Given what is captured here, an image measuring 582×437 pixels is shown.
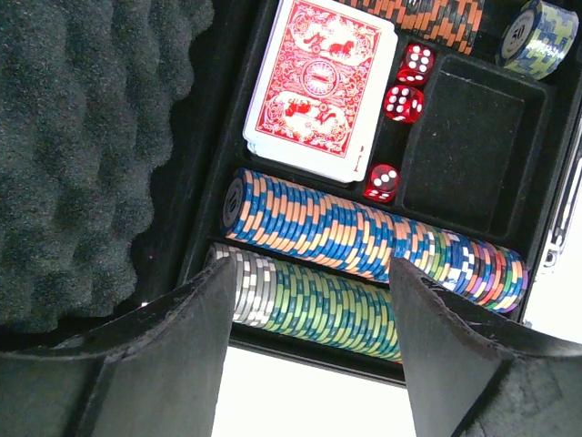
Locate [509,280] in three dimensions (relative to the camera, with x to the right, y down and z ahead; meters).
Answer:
(0.122, 0.035, 0.209)

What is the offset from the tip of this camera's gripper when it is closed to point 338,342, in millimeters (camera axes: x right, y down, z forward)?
(18, 50, 63)

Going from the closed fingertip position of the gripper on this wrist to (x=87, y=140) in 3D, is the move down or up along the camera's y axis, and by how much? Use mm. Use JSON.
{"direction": "up", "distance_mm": 48}

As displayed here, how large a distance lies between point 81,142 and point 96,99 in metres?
0.018

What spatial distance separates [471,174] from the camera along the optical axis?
0.245m

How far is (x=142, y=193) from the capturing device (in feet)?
0.632

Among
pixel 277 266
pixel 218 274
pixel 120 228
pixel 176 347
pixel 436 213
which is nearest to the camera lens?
pixel 176 347

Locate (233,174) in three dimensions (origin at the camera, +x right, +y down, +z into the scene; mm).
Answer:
(-32, -25, 224)

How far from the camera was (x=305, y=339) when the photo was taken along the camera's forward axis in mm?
217

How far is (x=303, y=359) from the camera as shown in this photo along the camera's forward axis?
0.216 m

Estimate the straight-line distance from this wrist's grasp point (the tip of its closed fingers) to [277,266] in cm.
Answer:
6.6

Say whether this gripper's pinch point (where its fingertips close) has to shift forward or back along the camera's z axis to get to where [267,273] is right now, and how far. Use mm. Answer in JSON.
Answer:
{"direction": "forward", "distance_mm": 59}

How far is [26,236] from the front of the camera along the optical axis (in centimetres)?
13.9

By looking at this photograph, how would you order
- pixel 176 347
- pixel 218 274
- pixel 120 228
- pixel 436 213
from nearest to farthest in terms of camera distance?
pixel 176 347, pixel 218 274, pixel 120 228, pixel 436 213

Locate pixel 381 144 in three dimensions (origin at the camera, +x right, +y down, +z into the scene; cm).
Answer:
(5.6, -4.6, 23.8)

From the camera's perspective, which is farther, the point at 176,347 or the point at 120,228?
the point at 120,228

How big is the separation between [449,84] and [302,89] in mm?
99

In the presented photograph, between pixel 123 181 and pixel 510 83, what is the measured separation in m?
0.227

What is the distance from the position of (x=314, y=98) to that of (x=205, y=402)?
16.4 centimetres

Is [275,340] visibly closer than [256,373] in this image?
Yes

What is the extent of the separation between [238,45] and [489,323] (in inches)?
7.29

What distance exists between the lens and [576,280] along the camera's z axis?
0.851ft

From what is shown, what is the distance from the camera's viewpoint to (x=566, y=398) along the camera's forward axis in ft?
0.153

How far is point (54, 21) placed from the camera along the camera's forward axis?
124mm

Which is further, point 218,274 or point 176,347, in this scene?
point 218,274

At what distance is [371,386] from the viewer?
0.833 ft

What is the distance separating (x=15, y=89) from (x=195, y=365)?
0.097 metres
